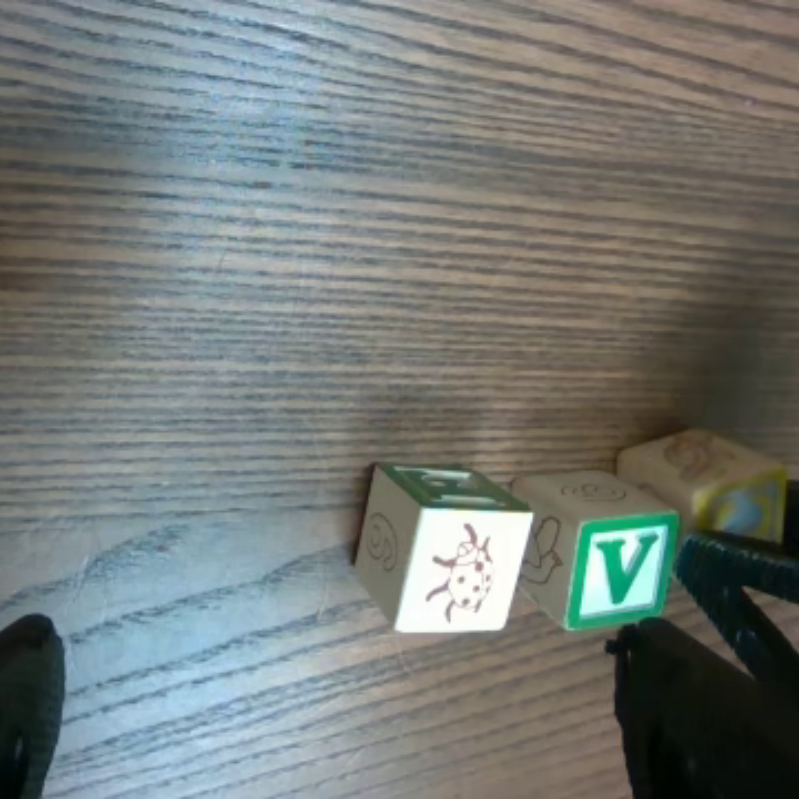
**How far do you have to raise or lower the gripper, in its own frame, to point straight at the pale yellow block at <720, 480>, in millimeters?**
27mm down.

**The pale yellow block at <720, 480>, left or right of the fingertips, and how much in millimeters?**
99mm right.

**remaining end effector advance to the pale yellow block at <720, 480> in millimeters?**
86mm.

